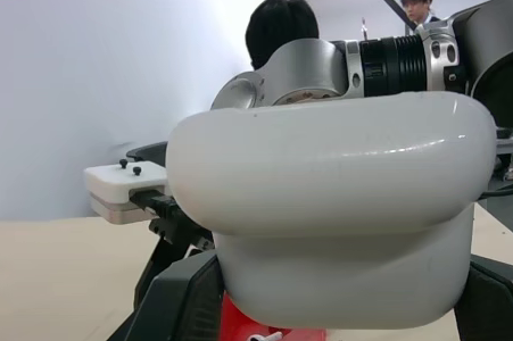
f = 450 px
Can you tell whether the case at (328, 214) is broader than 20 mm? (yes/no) yes
